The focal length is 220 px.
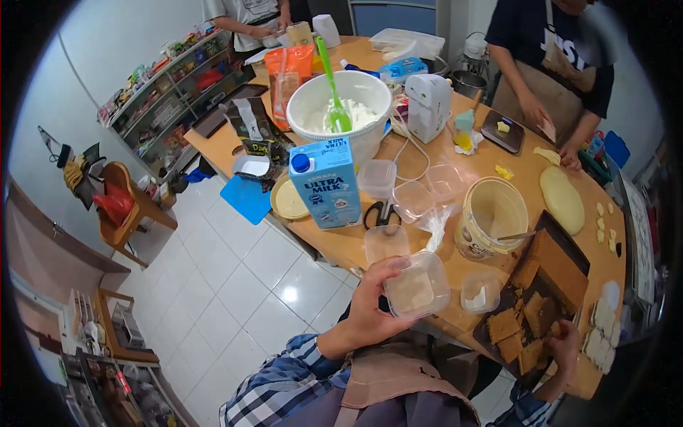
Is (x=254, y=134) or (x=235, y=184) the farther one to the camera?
(x=235, y=184)

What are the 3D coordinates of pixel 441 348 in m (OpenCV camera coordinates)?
(0.295, 0.392, 0.507)

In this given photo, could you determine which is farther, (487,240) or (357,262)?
(357,262)

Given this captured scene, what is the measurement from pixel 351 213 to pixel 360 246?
0.073 metres

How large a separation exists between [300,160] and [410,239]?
264 millimetres

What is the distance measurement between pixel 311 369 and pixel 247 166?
54.0 centimetres

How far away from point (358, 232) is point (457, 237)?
20.6 centimetres

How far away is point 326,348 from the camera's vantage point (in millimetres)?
290

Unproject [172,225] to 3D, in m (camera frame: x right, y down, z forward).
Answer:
(-1.482, 0.092, 1.488)

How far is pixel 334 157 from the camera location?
299 mm

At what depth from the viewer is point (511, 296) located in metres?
0.318

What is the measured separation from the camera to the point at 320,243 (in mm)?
455

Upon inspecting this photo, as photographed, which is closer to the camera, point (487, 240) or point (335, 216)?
point (487, 240)

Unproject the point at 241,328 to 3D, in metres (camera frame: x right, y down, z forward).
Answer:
(-0.586, 0.662, 1.051)

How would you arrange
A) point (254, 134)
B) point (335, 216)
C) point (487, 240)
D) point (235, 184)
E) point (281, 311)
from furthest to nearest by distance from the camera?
point (281, 311) → point (235, 184) → point (254, 134) → point (335, 216) → point (487, 240)

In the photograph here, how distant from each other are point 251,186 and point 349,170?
36.0 cm

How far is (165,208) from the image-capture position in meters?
1.559

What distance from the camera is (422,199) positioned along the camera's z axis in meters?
0.447

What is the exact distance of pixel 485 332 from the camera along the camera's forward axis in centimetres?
30.4

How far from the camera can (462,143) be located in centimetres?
50.8

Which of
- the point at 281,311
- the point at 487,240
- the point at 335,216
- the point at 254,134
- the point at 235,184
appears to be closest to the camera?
the point at 487,240

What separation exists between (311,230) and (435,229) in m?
0.255

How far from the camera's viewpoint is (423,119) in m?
0.477
